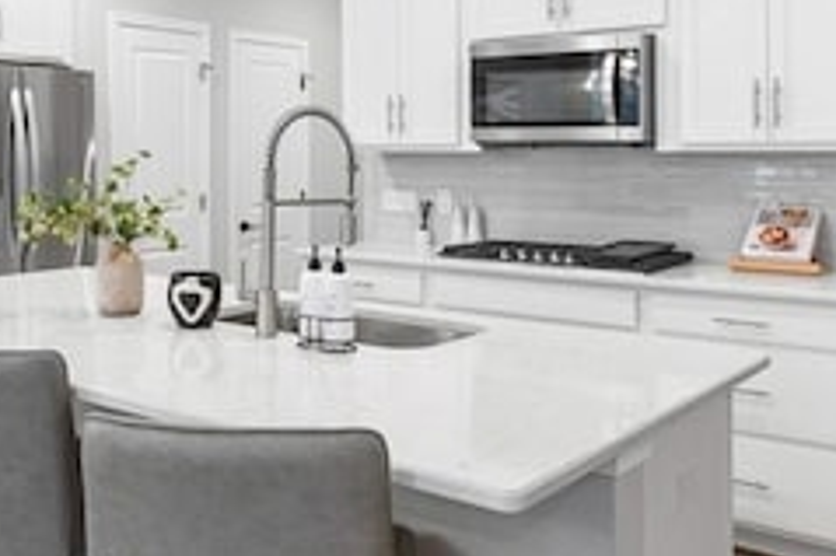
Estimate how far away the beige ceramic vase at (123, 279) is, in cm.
266.4
